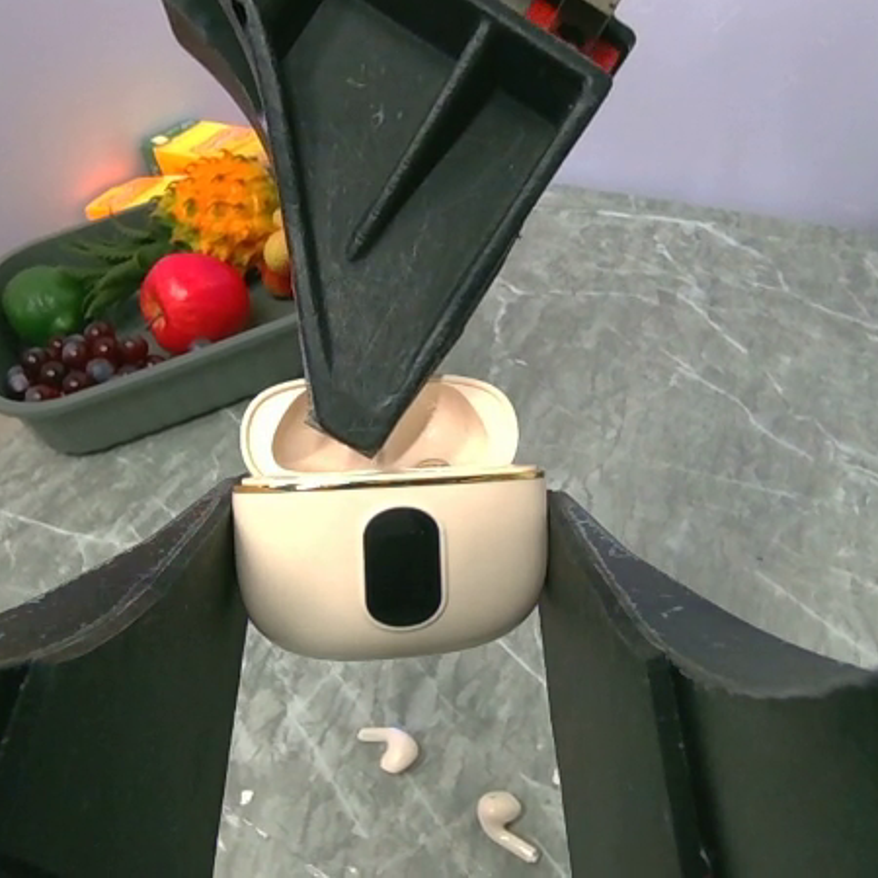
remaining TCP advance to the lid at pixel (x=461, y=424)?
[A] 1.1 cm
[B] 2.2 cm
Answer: A
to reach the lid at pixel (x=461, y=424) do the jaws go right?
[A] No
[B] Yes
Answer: B
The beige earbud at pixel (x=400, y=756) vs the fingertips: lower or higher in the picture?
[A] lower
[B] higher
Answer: A
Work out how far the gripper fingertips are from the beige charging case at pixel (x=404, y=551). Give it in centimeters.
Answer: 2.9 cm
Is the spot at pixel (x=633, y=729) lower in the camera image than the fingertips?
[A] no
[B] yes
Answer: B
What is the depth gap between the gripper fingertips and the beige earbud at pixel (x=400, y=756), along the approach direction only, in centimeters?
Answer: 1.8 cm
